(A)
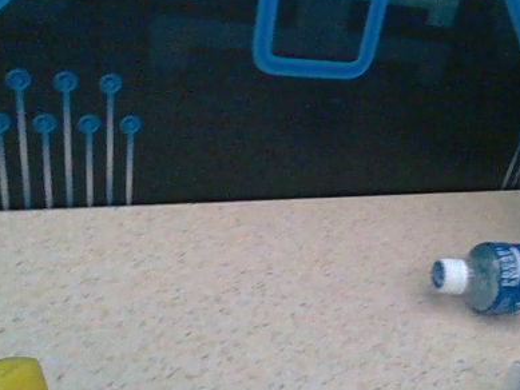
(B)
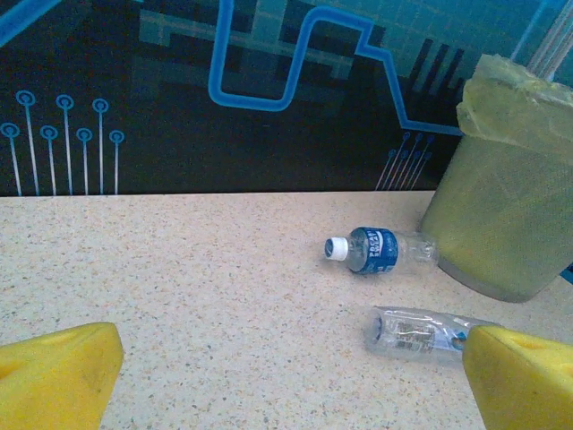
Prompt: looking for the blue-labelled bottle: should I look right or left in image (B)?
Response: right

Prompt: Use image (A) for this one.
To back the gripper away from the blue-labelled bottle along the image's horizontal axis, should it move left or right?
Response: left

